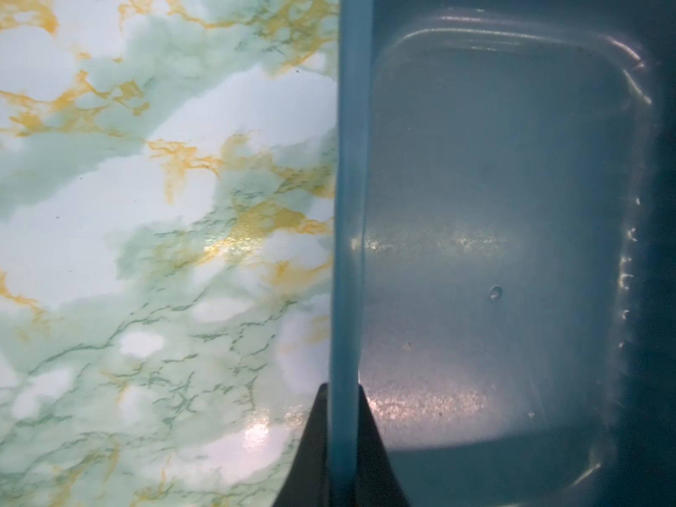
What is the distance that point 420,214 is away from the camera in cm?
12.0

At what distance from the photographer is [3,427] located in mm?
125

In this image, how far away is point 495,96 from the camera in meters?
0.114

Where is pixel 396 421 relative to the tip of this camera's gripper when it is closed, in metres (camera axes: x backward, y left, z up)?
(-0.039, -0.028, -0.027)

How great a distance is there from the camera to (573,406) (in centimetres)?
14.4

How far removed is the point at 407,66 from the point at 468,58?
2.5cm

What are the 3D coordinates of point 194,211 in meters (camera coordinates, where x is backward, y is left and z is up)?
(-0.118, 0.060, 0.017)

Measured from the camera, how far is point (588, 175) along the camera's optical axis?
124mm

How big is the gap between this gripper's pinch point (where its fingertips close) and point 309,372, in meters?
0.040

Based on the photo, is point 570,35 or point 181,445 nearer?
point 570,35

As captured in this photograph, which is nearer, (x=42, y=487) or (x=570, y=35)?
(x=570, y=35)

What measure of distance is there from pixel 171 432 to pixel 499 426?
0.501 ft

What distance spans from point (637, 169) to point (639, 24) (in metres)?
0.055

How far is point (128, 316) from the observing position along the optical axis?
12.3 centimetres

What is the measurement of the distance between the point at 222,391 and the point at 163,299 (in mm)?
47

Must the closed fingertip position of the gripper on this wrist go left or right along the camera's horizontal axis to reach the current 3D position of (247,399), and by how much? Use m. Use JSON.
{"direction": "left", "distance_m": 0.041}

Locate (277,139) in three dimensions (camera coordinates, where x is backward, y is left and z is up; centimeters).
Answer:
(-11.7, 2.5, 4.5)

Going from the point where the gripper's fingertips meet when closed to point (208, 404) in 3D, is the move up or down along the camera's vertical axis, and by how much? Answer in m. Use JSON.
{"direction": "down", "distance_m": 0.019}

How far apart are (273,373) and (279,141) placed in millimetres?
97

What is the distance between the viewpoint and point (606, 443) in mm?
147

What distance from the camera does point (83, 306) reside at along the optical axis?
120 millimetres

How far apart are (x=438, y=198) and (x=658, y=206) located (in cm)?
9.8

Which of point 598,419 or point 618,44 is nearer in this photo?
point 618,44

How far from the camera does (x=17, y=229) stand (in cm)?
11.3

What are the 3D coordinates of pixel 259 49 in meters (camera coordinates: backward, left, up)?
(-0.110, 0.032, 0.078)
